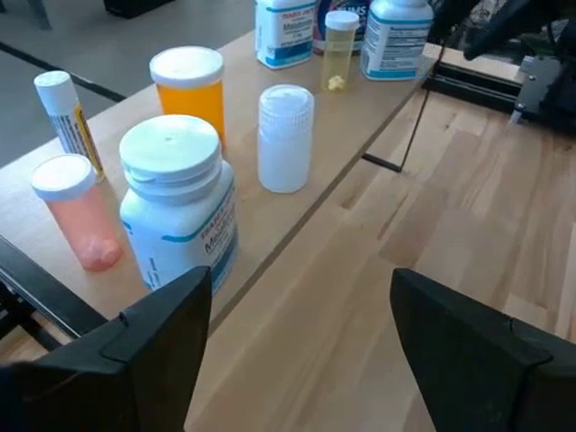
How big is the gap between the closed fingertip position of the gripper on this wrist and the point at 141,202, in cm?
8.2

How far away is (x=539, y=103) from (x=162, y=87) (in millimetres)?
586

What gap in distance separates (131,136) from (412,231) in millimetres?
351

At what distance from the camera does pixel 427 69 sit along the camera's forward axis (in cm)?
38.2

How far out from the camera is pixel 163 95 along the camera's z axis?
0.781 feet

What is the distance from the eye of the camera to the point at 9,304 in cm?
32.4

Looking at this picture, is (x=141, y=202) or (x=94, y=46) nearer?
(x=141, y=202)

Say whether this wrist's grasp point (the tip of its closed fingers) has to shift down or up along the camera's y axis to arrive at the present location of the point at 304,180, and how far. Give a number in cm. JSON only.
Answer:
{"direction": "up", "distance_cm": 4.3}

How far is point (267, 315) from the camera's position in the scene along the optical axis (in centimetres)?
35.6

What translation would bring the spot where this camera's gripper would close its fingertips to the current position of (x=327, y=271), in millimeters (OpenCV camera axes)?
(33, 36, 284)

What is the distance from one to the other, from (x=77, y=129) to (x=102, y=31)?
314.6 cm

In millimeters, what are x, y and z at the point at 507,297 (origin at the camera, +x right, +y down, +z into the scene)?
(212, 79, 381)

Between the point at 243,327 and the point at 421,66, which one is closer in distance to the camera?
the point at 243,327

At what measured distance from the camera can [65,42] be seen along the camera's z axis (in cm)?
264.9

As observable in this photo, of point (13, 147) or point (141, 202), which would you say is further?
point (13, 147)

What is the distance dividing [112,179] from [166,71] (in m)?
0.082

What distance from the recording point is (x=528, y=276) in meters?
0.400

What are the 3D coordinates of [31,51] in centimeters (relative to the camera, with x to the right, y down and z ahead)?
(-172.9, -111.3, 254.2)

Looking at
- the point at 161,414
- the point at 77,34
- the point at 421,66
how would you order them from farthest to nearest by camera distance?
the point at 77,34 → the point at 421,66 → the point at 161,414

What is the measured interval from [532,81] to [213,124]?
1.992 feet

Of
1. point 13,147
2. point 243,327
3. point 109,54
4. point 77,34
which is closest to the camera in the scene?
point 243,327

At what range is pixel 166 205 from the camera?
15.1 cm

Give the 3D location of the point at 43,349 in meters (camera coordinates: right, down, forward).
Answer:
(-0.214, 0.117, 0.328)

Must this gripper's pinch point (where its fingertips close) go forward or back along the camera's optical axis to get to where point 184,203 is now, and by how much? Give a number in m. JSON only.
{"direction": "forward", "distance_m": 0.042}

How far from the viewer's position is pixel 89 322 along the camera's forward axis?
0.151 metres

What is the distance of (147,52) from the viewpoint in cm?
259.4

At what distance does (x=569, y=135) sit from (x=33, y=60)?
2.922 meters
